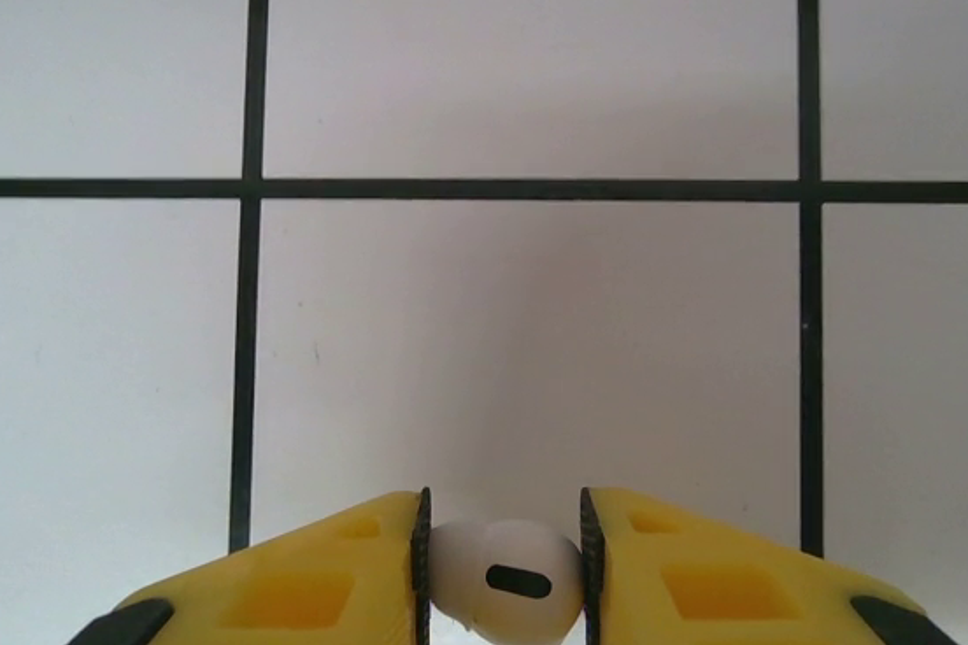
Measure how far the earbud is from the gripper's fingertips. Reply in plain English.
Roughly 0.006 m.
